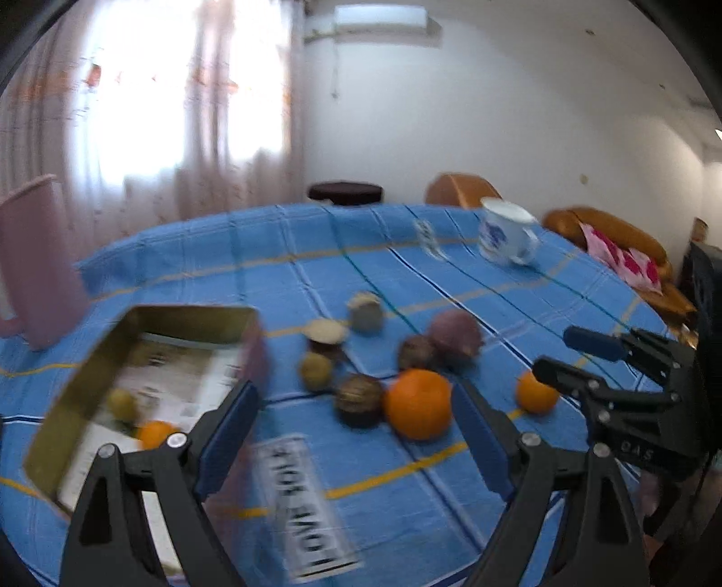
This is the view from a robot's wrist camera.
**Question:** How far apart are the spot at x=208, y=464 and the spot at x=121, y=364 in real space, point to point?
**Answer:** Close to 22 cm.

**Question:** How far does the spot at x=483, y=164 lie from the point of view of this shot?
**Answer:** Estimated at 207 cm.

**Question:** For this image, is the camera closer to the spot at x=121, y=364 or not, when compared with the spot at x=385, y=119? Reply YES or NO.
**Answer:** YES

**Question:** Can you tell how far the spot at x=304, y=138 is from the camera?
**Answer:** I'd say 215 cm.

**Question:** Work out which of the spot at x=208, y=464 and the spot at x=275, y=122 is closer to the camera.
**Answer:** The spot at x=208, y=464 is nearer.

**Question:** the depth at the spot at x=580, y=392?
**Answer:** Approximately 11 cm.

